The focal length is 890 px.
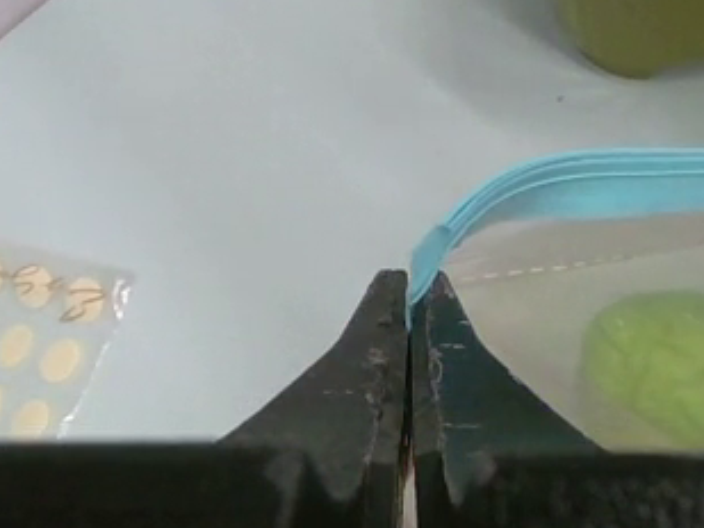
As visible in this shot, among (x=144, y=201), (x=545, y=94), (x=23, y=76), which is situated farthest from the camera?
(x=23, y=76)

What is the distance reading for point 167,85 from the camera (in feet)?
2.187

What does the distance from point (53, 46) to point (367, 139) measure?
29.3 centimetres

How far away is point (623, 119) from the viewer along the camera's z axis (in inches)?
21.66

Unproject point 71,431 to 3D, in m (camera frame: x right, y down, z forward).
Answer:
(-0.172, 0.102, 0.573)

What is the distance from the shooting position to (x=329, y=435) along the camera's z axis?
8.3 centimetres

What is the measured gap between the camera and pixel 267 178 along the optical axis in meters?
0.608

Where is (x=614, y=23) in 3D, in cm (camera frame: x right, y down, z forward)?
(15.3, -14.1, 50.1)

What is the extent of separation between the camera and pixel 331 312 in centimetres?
55.5

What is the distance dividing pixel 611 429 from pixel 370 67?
0.301 metres

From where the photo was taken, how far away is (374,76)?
616 mm

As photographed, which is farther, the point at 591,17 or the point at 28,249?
the point at 28,249

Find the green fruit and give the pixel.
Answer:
(675,363)

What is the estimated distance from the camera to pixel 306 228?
58.3 cm

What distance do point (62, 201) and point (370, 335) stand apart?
0.579 m

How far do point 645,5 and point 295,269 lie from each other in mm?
266

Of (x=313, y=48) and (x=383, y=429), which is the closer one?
(x=383, y=429)

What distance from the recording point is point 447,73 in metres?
0.600
